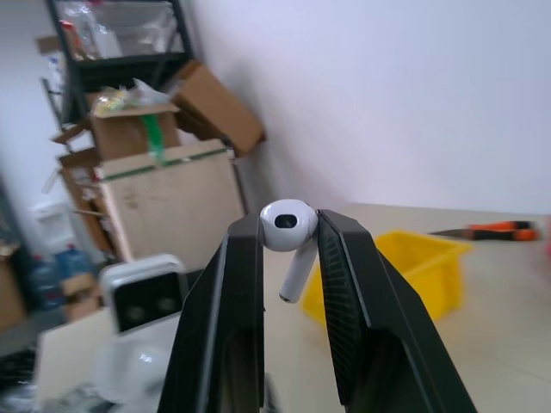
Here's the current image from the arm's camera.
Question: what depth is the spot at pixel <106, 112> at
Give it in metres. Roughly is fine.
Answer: 0.94 metres

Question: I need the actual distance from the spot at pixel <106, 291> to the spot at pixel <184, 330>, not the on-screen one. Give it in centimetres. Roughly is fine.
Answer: 17 centimetres

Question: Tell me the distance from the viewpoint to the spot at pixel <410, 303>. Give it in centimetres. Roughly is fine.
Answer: 6 centimetres

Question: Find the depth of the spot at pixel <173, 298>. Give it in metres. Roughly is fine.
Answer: 0.22 metres

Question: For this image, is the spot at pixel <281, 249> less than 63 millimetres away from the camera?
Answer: no

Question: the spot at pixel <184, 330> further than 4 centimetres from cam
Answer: yes

